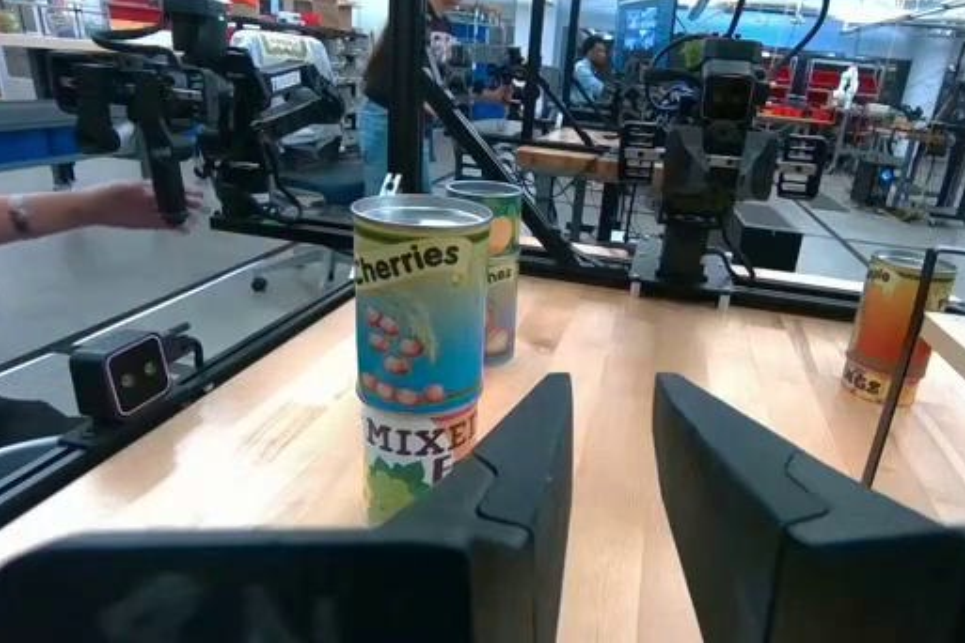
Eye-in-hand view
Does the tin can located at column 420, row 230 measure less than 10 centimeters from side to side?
Yes.

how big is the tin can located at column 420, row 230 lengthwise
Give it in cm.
10.8

